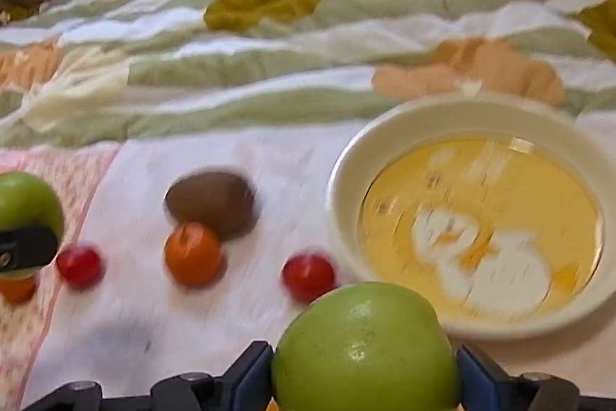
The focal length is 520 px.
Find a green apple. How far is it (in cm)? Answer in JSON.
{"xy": [364, 374], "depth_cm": 11.9}
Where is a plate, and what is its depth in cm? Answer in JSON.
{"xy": [479, 202], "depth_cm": 34.6}
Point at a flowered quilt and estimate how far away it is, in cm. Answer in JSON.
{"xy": [499, 2], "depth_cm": 81.9}
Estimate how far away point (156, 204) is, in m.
0.382
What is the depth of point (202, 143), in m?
0.432
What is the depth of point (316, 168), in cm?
39.0
